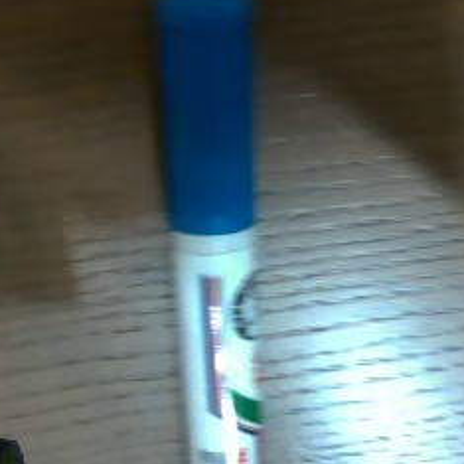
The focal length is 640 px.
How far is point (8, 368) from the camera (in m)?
0.132
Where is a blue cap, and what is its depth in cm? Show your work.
Location: (204, 20)
Endpoints: (163, 114), (254, 112)
Apparent size = √((254 − 163)² + (114 − 112)²) = 91 px
Actual size ≈ 1.5 cm
Distance from the camera = focal length × actual size / apparent size = 640 × 1.5 / 91 = 10.5 cm
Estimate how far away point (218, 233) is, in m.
0.111
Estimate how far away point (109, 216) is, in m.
0.124
